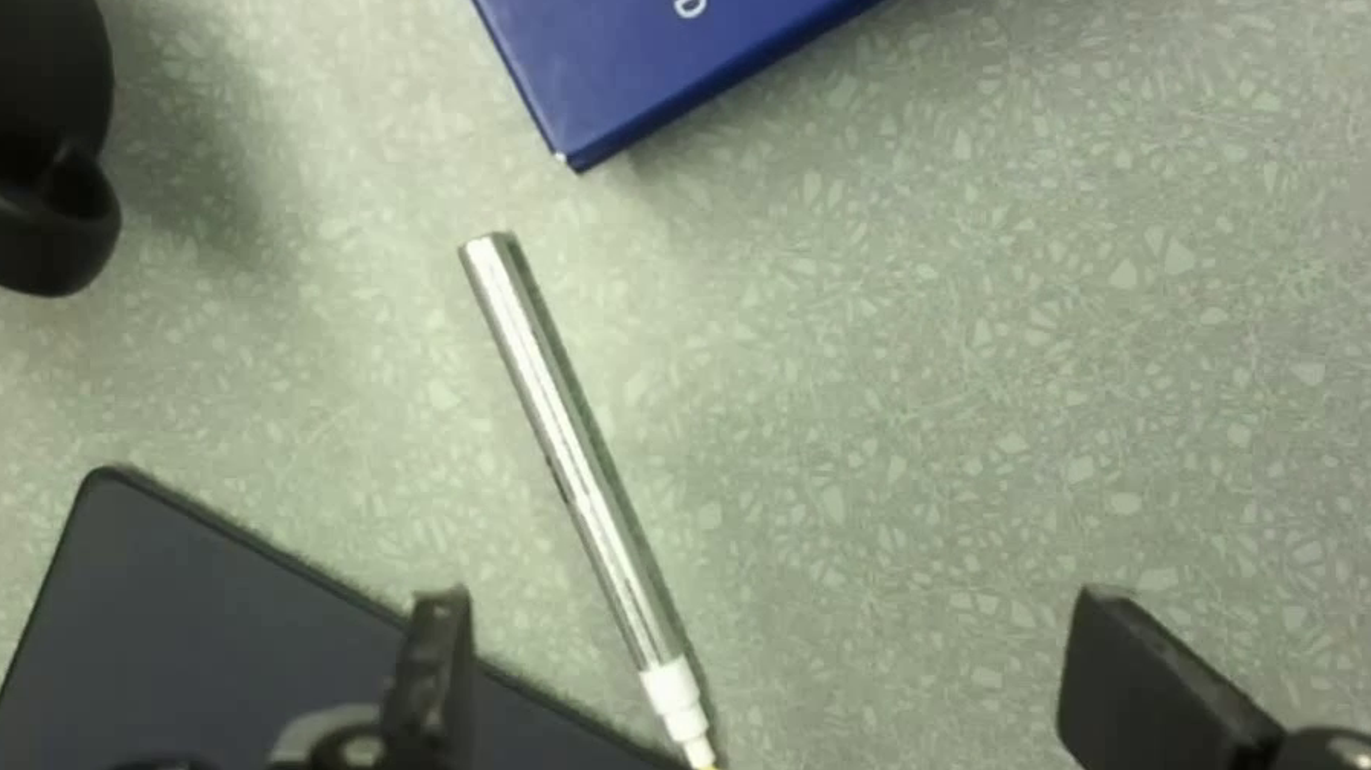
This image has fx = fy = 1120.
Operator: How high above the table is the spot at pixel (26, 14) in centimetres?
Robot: 3.7 centimetres
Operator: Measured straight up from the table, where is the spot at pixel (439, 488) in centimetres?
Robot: 0.0 centimetres
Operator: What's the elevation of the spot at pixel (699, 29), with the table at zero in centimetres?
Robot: 3.6 centimetres
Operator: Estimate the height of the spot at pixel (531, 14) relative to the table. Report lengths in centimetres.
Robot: 3.6 centimetres
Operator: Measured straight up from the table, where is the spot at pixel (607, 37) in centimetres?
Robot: 3.6 centimetres
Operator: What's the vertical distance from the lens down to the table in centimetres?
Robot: 23.7 centimetres
